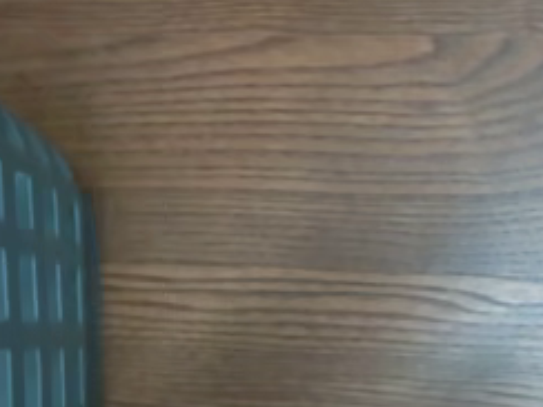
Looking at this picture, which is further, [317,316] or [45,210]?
[317,316]

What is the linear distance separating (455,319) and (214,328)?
121mm

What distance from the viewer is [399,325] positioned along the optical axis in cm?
34.8

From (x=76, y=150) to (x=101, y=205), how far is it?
3.4cm

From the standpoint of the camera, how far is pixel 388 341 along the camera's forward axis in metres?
0.35

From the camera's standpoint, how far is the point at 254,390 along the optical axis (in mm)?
360

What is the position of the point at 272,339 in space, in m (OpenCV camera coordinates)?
(0.001, 0.068, 0.362)

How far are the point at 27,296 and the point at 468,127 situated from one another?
21.6 centimetres

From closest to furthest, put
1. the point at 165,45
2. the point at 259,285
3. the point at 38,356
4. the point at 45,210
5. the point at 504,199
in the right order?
the point at 38,356 → the point at 45,210 → the point at 504,199 → the point at 259,285 → the point at 165,45

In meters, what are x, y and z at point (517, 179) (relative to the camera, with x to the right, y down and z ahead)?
(0.122, -0.012, 0.347)

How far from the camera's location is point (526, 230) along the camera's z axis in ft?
1.12

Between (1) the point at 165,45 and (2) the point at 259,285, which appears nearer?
(2) the point at 259,285

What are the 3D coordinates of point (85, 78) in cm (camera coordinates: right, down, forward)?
(-9.7, -6.5, 41.3)

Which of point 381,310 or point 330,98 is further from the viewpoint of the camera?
point 330,98

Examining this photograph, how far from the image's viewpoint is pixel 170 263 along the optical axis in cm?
38.3

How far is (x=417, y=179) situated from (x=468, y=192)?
0.087 ft

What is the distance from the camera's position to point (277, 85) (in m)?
0.39

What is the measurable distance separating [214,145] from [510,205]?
15.5cm

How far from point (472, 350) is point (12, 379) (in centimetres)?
20.1

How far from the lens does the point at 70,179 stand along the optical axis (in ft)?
1.16

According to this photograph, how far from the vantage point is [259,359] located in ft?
1.19

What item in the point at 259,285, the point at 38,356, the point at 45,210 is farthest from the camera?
the point at 259,285

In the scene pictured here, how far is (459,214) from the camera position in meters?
0.35
